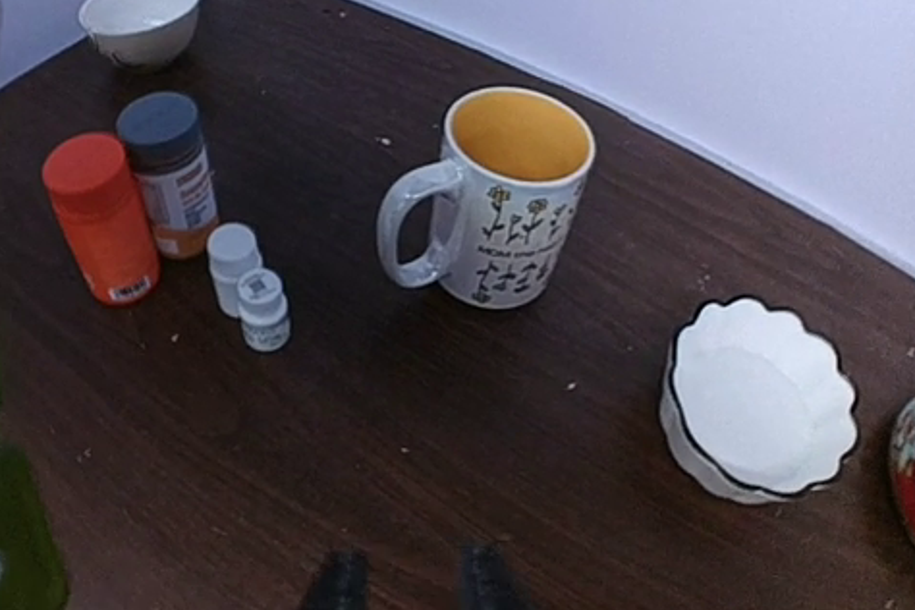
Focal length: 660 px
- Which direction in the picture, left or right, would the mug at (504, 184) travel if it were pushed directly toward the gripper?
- Left.
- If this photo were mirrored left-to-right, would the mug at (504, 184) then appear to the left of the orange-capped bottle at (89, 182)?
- Yes.
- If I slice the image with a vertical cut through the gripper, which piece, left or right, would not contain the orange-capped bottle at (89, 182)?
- Right.
